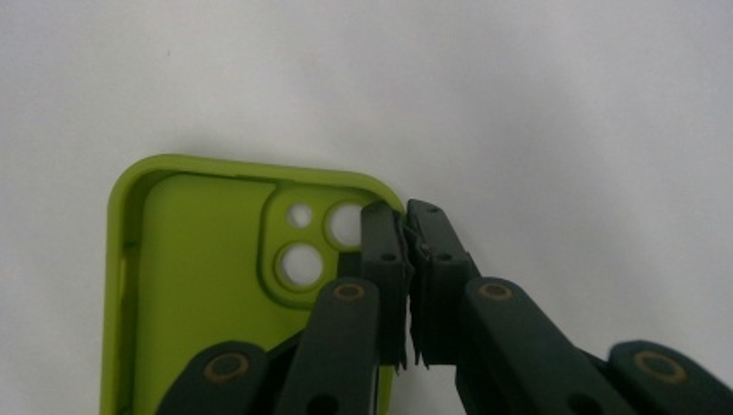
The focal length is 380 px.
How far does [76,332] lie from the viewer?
11.1 cm

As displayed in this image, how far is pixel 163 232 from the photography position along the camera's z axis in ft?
0.353

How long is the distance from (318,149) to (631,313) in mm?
110

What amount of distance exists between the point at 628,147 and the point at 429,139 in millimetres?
62

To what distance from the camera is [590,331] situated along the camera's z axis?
0.386 feet

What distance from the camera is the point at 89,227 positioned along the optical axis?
109 mm

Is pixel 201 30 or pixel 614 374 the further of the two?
pixel 201 30

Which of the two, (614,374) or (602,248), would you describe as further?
(602,248)

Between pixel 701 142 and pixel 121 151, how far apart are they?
0.174 m

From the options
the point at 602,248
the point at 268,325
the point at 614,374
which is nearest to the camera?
the point at 614,374

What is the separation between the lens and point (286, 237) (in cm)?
11.0

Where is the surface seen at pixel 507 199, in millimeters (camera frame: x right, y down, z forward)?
(43, -2, 114)

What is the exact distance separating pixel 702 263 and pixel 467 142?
8.5 cm

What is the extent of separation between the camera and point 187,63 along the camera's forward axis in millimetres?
107

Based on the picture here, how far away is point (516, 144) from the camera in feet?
0.370

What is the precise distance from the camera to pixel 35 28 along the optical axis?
0.105m

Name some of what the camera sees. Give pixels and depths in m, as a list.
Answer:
- green phone case (197, 286): 0.110 m

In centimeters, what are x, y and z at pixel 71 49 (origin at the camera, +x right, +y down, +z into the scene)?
(-8.3, -4.5, 10.6)
